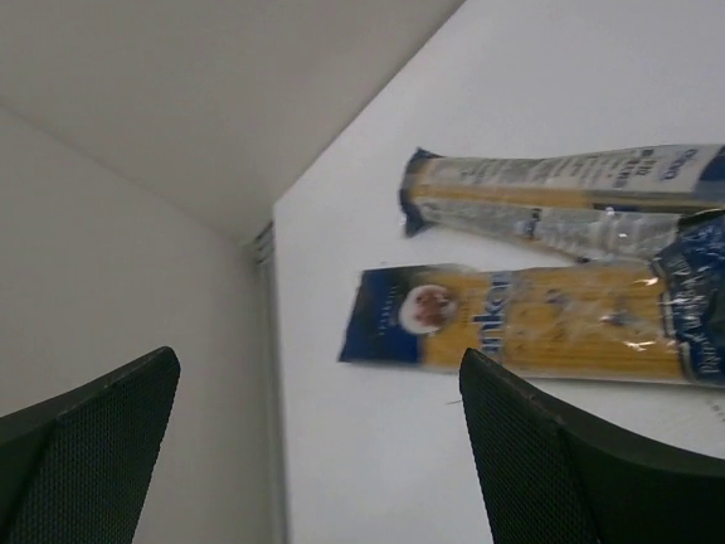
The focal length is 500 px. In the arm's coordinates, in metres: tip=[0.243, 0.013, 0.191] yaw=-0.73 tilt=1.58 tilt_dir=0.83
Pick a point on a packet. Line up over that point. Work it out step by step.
Packet: at (614, 203)
Going straight down, the gripper lands at: (591, 502)
Gap right in the picture ≈ 0.077 m
Gap up in the picture ≈ 0.136 m
Picture right, in the arm's axes = (cos(yaw), sin(yaw)) = (cos(-0.73), sin(-0.73)) = (0.745, -0.667)
Picture up, in the arm's axes = (-sin(yaw), cos(yaw)) = (0.667, 0.745)
Move = gap right * picture right + gap up * picture up = 0.077 * (0.745, -0.667) + 0.136 * (0.667, 0.745) = (0.148, 0.050) m
New position = tip + move = (0.243, 0.013) + (0.148, 0.050) = (0.391, 0.063) m
Distance to move = sqrt(0.148^2 + 0.050^2) = 0.156 m
Lined up to begin with (within 0.02 m)? 0.156 >= 0.02, so no
